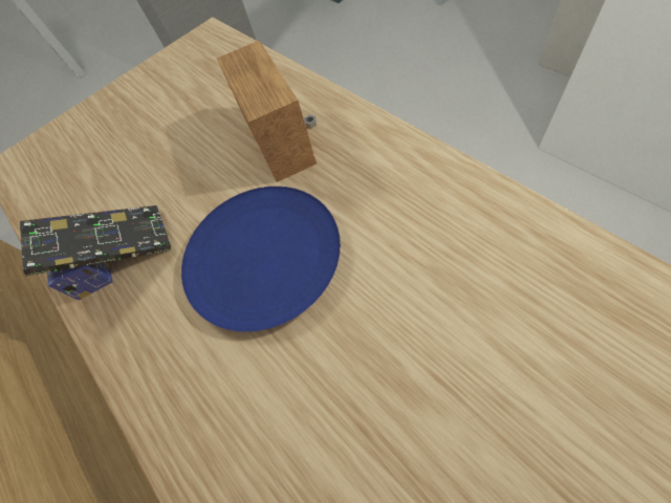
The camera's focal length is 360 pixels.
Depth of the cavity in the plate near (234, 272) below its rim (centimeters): 1.3
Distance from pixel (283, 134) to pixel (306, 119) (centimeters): 12.6
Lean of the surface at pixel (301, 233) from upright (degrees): 90
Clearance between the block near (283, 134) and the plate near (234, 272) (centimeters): 2.0
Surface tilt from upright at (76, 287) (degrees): 0
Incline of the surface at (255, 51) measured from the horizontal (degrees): 0
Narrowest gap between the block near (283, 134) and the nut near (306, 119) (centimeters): 1.5
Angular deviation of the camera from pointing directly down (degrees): 30
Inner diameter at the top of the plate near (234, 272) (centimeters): 21.4
